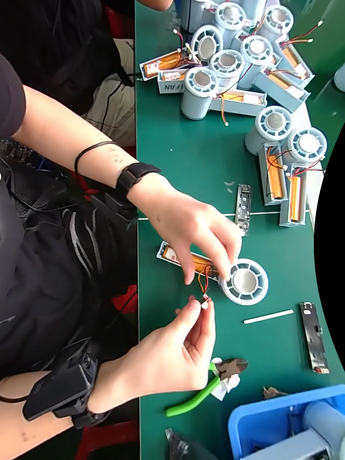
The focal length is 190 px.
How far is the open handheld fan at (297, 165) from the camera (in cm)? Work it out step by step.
Edge pixels: (303, 128), (300, 225)
Physical span ~ 15.7 cm
Span in pixels = sqrt((303 - 300)**2 + (225 - 128)**2) = 97 px
Depth = focal length * physical span / span in pixels = 190 * 15.7 / 97 = 30.8 cm
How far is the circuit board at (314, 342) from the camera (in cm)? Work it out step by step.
Edge pixels: (306, 302), (321, 374)
Physical span ~ 10.9 cm
Span in pixels = sqrt((321 - 306)**2 + (374 - 302)**2) = 74 px
Depth = focal length * physical span / span in pixels = 190 * 10.9 / 74 = 28.0 cm
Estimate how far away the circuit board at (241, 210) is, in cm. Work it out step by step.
Edge pixels: (246, 184), (242, 236)
Physical span ~ 8.8 cm
Span in pixels = sqrt((246 - 242)**2 + (236 - 184)**2) = 52 px
Depth = focal length * physical span / span in pixels = 190 * 8.8 / 52 = 32.2 cm
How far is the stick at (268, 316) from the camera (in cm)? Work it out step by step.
Edge pixels: (243, 322), (293, 311)
Physical span ~ 7.8 cm
Span in pixels = sqrt((293 - 243)**2 + (322 - 311)**2) = 51 px
Depth = focal length * physical span / span in pixels = 190 * 7.8 / 51 = 29.1 cm
